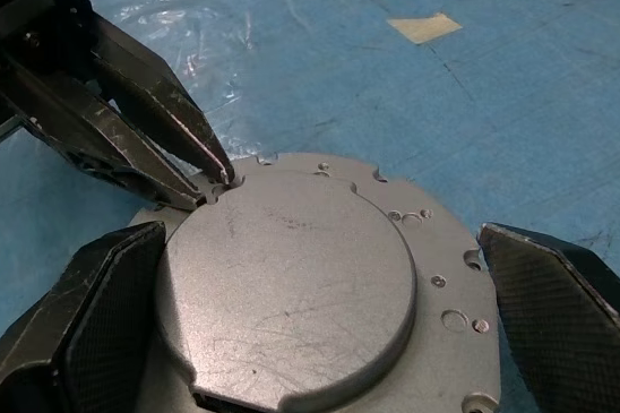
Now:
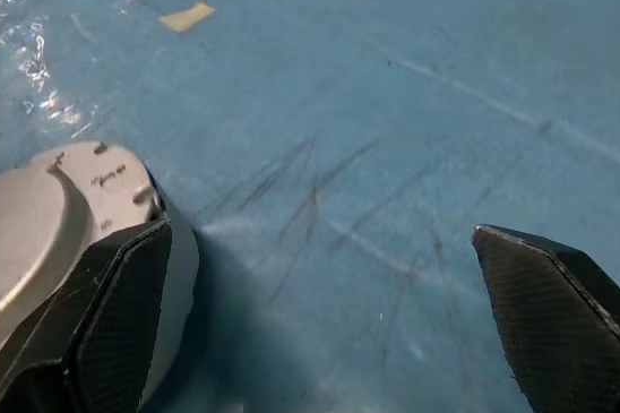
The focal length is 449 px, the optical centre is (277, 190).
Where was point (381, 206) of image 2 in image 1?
out of view
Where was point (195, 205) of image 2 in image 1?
hidden
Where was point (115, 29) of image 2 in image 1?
[336, 22]
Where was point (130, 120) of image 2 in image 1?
[356, 137]
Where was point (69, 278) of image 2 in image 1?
on the gripper
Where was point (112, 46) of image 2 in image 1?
[332, 42]
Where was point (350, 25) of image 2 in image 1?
out of view
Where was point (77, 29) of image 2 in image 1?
[291, 12]
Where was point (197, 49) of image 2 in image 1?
[440, 70]
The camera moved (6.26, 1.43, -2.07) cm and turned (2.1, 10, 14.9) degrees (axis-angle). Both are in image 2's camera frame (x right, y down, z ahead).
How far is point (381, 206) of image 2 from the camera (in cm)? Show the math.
Match in image 1: out of view, so can't triangulate
Depth by eye ≈ 14.6 cm
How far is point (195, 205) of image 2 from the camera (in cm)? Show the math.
Match in image 1: hidden, so can't triangulate
Depth by eye ≈ 16.6 cm
